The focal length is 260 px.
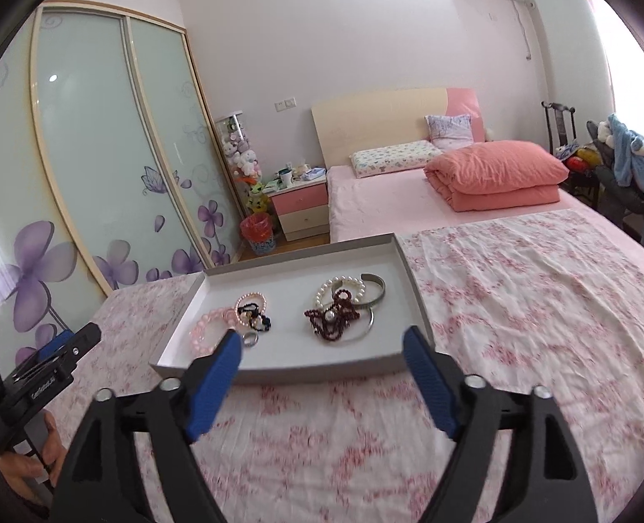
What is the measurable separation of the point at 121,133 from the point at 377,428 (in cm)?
159.4

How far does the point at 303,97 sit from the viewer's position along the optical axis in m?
1.81

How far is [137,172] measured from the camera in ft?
3.56

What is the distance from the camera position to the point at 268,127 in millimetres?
1952

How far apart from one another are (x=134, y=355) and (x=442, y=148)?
82.29 inches

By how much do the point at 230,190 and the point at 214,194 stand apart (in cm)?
30.3

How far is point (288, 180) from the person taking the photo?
194.8 cm

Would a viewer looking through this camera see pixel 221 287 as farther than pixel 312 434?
Yes

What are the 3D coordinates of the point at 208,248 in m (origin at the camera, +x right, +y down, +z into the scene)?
(-0.802, -0.093, 1.700)

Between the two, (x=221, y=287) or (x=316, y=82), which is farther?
(x=316, y=82)

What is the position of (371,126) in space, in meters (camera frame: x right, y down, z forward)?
(0.397, -1.092, 1.860)

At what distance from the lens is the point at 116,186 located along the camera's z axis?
938 mm

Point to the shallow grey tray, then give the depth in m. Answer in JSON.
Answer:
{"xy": [419, 309], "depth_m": 0.250}

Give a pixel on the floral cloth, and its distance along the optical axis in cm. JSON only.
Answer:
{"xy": [531, 305], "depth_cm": 22.0}

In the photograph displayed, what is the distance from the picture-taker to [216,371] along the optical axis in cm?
7.8

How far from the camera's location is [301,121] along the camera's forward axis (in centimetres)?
192.3

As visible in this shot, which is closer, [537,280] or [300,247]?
[537,280]

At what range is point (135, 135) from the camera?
3.435ft

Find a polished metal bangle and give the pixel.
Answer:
(376,285)

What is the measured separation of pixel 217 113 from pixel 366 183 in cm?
147.3
